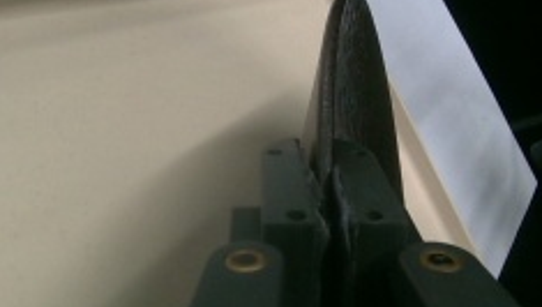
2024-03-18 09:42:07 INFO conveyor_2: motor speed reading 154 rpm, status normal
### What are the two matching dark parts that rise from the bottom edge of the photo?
Gripper fingers

### The point at (144, 47) vs the point at (273, 116): is the first one nearer the camera? Yes or no?
Yes.

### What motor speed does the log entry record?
154 rpm

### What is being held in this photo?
A dark, leather-like item

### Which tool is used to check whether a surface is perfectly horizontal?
A spirit level

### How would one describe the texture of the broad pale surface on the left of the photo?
Smooth and plain

### Next: the point at (141, 19) or the spot at (40, 125), which is closer to the camera?
spot at (40, 125)

### What's farther from the viewpoint: the point at (437, 171) or the point at (33, 183)?
point at (437, 171)

